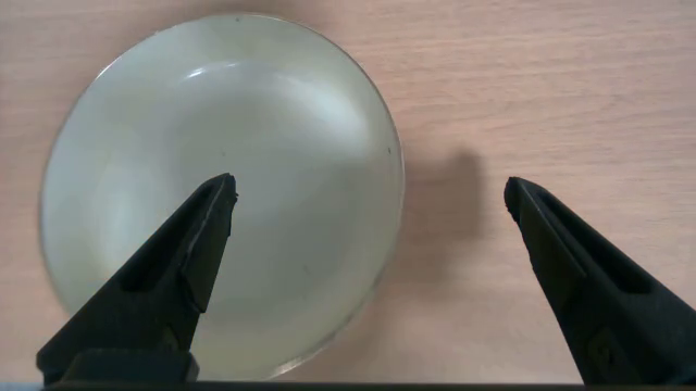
The real-world distance between the dish at (250, 129) and the spot at (507, 35) is approximately 5.4 inches.
The estimated depth of the dish at (250, 129) from the camera is 7.0 inches.
The spot at (239, 164) has a depth from the camera of 6.8 inches.
From where the picture was taken, the spot at (413, 302) is about 5.8 inches away.
The picture puts the spot at (458, 129) at a depth of 6.6 inches.
The spot at (376, 142) is at a depth of 6.5 inches.
From where the picture was taken, the spot at (507, 35) is about 7.0 inches away.
